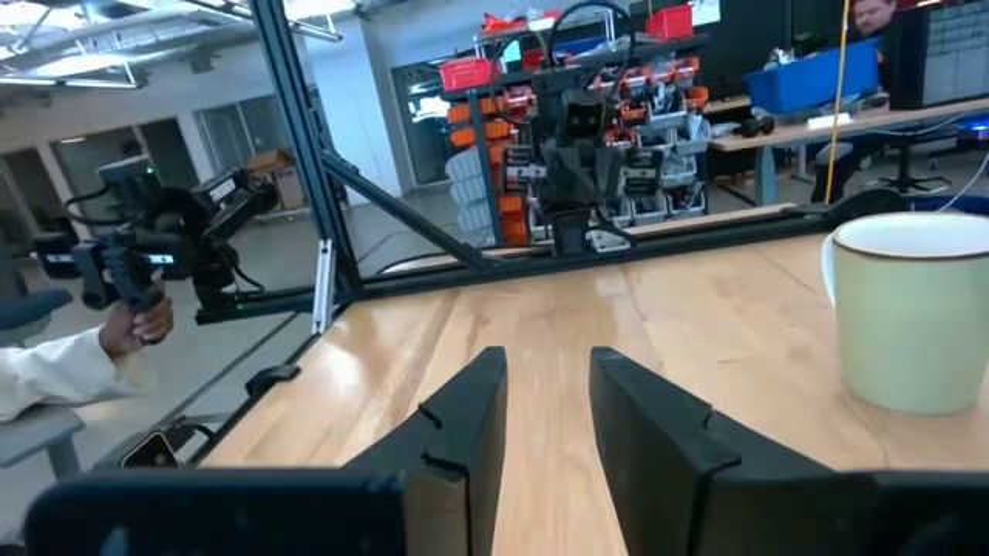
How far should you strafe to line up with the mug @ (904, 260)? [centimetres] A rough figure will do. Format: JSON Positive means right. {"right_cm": 23}
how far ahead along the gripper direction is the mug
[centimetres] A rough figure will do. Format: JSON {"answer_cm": 19}
